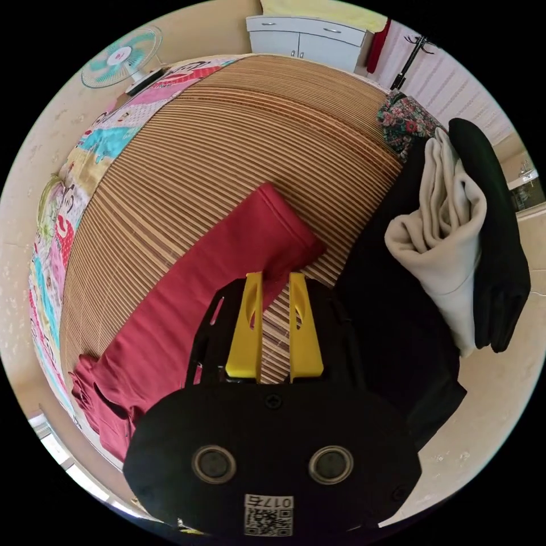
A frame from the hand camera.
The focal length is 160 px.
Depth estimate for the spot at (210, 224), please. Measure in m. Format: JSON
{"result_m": 0.159}
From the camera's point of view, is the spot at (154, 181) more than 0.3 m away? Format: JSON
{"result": false}
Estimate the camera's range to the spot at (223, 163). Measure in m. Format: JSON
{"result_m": 0.154}
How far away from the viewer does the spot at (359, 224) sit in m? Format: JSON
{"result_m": 0.154}
